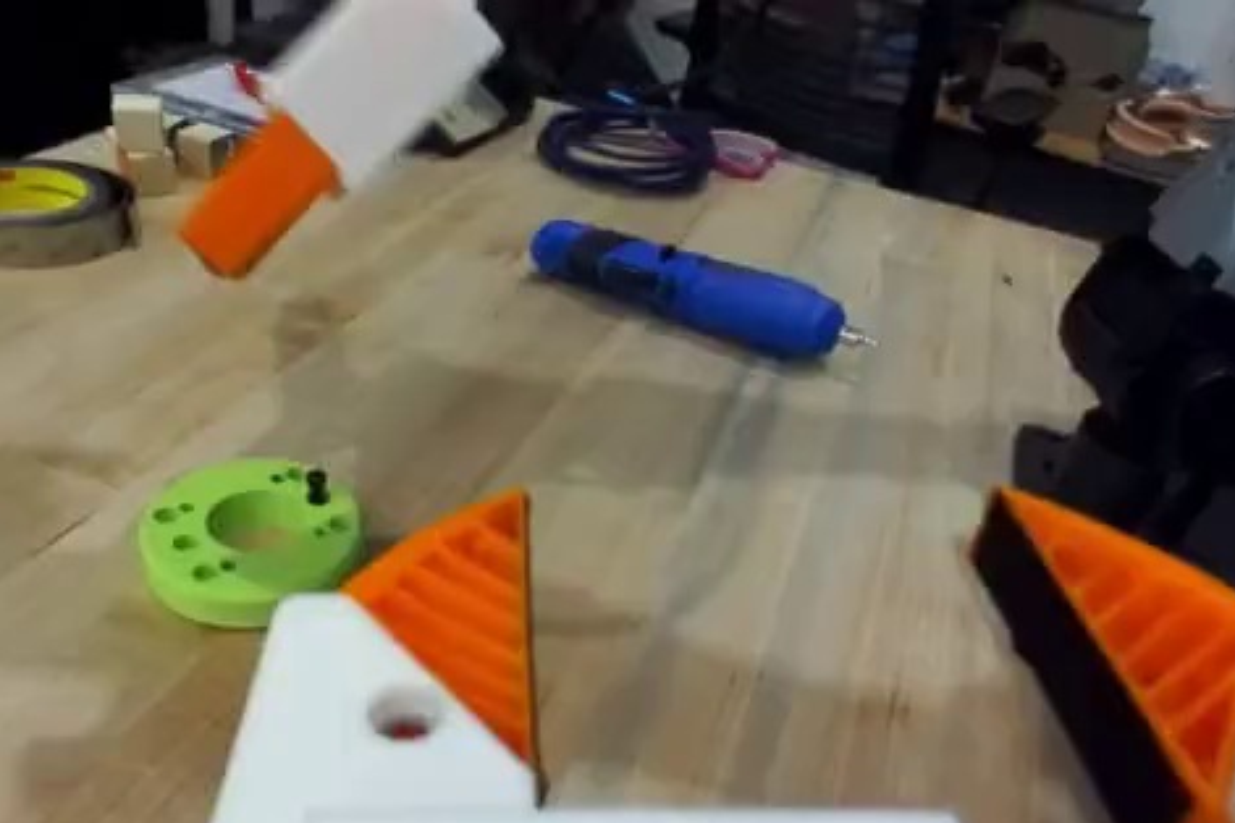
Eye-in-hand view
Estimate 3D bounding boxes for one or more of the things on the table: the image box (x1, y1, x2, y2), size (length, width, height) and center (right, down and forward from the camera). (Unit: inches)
green plastic ring: [136, 459, 362, 629]; [3.3, 3.1, 0.8]; [-5.8, 2.2, 14.7] in

